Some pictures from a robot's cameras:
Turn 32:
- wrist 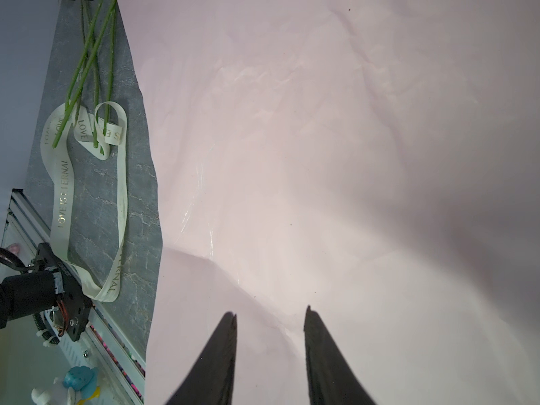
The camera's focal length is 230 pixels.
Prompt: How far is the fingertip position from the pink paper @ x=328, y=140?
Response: ~14.1 cm.

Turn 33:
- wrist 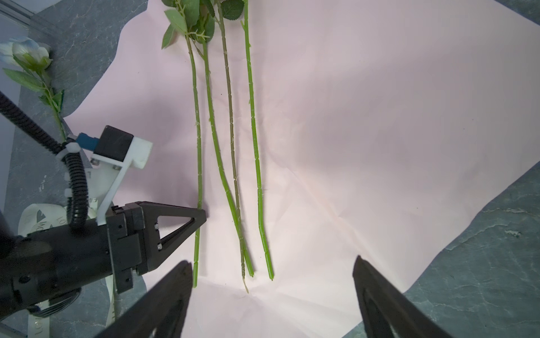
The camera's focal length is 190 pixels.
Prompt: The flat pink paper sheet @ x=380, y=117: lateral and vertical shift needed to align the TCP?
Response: Right 12.2 cm and up 3.5 cm.

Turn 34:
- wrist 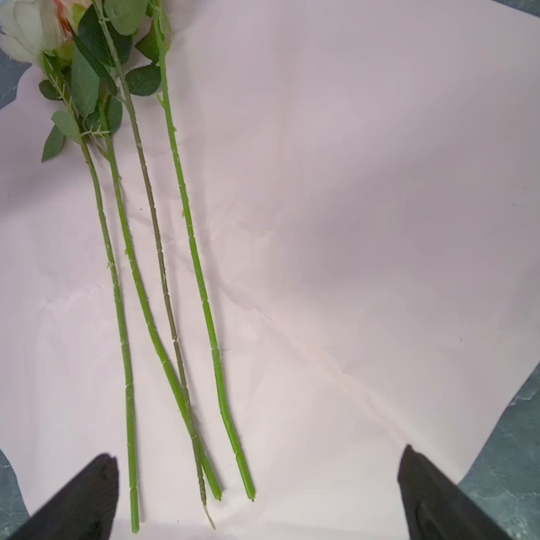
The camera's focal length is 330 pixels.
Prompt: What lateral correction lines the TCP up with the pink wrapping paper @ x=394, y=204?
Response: Right 9.8 cm.

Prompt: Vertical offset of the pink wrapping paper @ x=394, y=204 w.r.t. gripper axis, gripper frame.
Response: Up 3.0 cm.

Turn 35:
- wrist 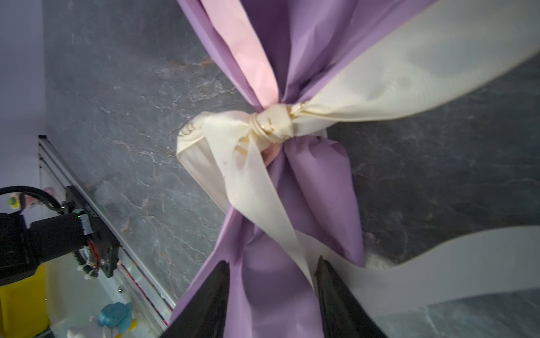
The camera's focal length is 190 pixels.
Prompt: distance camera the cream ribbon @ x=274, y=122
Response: ~7.4 cm.

